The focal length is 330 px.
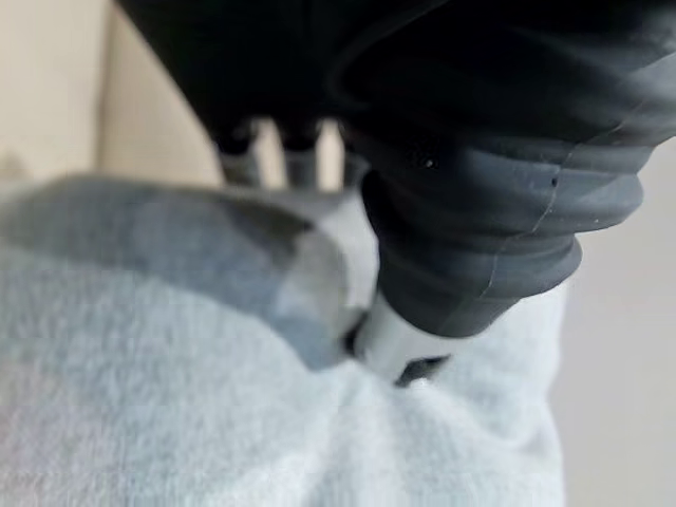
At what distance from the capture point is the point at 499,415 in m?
0.11

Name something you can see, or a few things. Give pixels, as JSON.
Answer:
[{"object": "grey cloth", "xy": [160, 413]}]

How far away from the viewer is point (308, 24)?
6.2 cm

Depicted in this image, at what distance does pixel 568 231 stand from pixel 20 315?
0.418ft

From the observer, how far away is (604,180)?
0.06m

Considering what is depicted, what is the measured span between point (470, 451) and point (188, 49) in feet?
0.46

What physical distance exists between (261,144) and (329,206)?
0.163 feet

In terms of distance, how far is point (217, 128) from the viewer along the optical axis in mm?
111

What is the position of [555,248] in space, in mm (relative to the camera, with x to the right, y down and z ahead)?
(43, -5, 68)

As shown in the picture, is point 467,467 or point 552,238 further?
point 467,467

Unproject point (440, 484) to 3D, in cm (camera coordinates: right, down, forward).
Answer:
(2.6, 5.8, 9.1)

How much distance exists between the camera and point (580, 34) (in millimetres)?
44

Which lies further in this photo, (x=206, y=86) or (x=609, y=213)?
(x=206, y=86)

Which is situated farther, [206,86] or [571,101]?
[206,86]

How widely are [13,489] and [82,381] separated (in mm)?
23

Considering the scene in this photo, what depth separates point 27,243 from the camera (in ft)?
0.28

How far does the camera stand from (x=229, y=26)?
0.269 feet

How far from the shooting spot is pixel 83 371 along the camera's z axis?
0.261 feet
